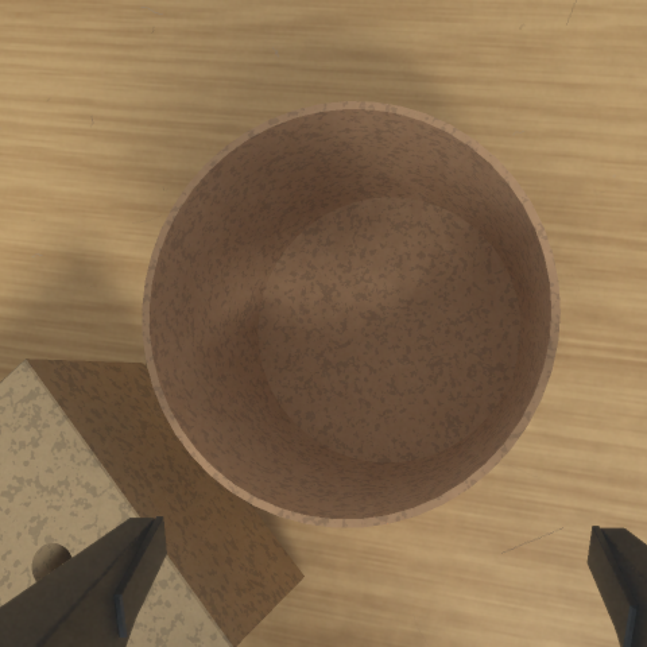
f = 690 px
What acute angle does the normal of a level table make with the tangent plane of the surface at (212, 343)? 5 degrees
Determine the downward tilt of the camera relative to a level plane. 75 degrees
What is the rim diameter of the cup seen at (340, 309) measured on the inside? 9.5 centimetres
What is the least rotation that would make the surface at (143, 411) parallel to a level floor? 90 degrees
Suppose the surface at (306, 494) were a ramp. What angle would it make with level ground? 88 degrees
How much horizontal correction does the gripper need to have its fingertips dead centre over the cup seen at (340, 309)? 4.8 centimetres
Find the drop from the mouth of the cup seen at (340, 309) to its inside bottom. 6.2 centimetres
